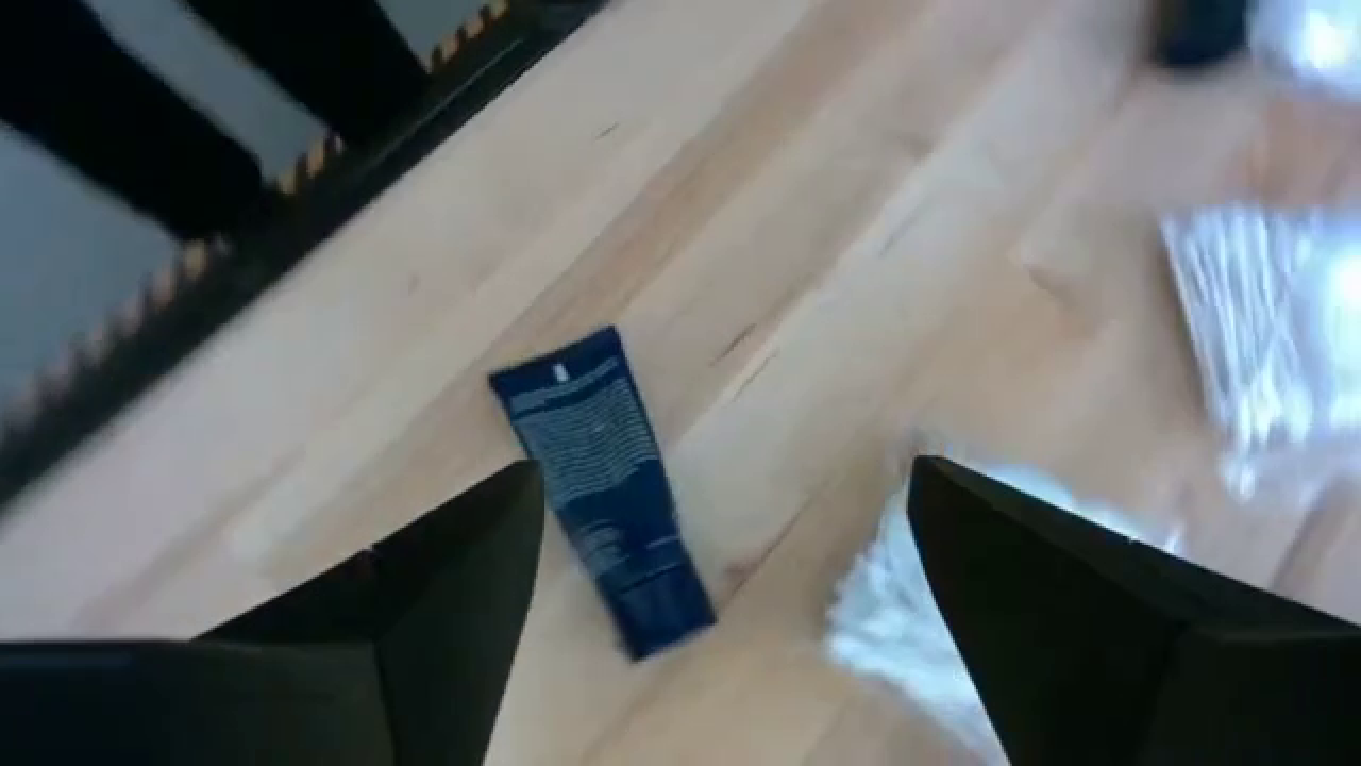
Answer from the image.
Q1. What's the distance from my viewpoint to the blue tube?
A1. 0.226 m

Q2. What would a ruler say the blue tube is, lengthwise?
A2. 0.099 m

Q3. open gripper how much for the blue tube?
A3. 0.034 m

